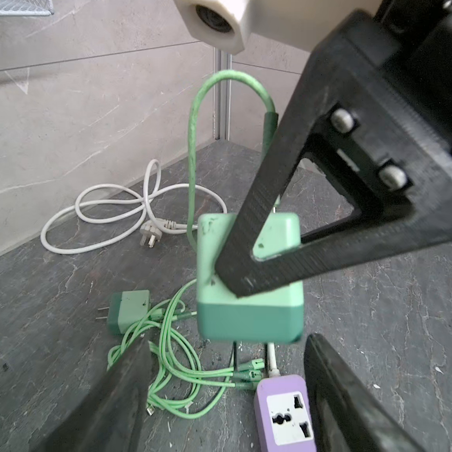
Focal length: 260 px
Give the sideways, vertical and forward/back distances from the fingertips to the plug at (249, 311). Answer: right 0.9 cm; up 1.1 cm; forward 0.9 cm
